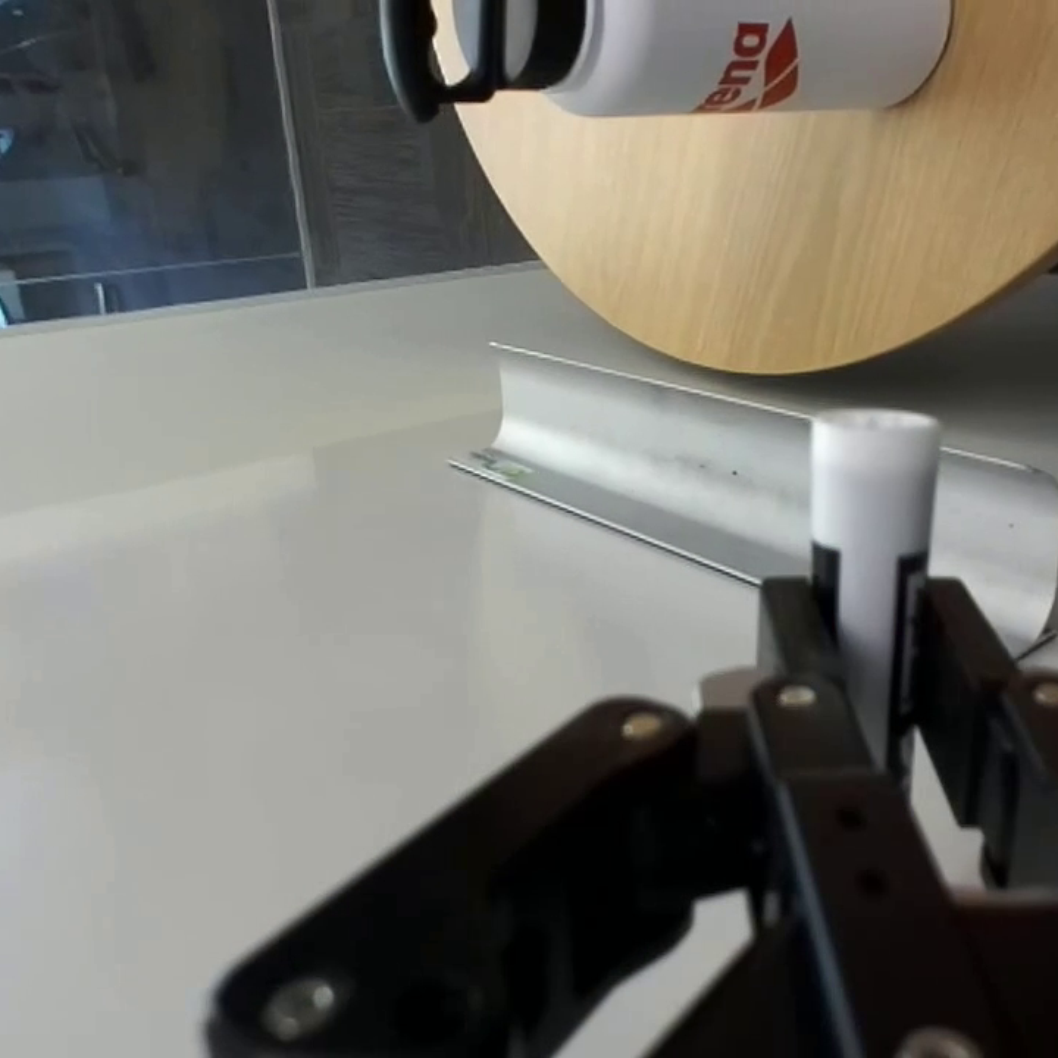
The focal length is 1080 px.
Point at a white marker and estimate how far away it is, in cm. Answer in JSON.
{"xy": [873, 445], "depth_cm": 15.7}
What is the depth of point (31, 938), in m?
0.22
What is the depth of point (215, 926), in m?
0.23
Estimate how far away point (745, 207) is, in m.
0.67
